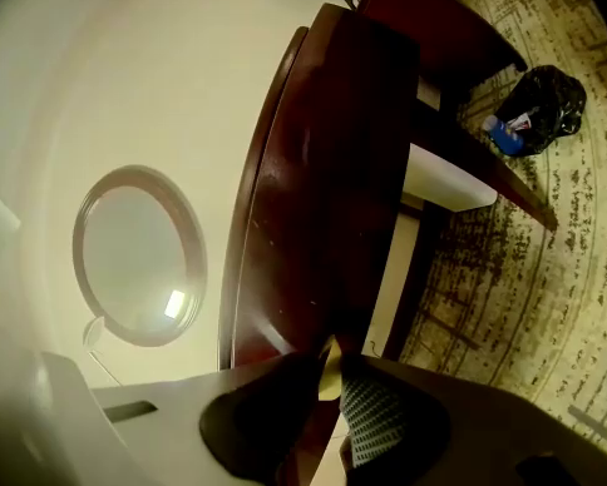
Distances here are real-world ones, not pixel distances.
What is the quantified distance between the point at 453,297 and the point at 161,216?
4.036ft

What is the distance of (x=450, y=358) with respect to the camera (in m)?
0.52

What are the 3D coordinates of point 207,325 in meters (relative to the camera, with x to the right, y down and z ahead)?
(-0.425, 0.348, 0.748)

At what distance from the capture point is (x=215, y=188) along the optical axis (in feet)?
2.28

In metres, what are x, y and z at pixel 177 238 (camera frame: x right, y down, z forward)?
(-0.505, -0.023, 0.702)

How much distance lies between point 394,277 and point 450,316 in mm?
298

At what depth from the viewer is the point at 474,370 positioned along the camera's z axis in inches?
15.96

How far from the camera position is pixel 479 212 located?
0.56 meters

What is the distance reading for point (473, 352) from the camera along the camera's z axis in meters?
0.44

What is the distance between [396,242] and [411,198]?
203 millimetres

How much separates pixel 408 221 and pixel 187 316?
1.05 m

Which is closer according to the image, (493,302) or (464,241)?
(493,302)

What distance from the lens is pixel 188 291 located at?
0.72 m

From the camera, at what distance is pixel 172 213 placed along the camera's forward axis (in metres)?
0.69

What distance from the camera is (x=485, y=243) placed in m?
0.51

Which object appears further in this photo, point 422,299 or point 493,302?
point 422,299

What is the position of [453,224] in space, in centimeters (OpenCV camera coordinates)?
(66.3, -9.2, 69.2)

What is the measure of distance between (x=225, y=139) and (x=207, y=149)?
3.06 inches

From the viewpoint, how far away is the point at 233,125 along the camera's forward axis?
67.0cm

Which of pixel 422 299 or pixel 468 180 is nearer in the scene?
pixel 468 180

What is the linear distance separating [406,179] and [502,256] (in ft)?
1.39
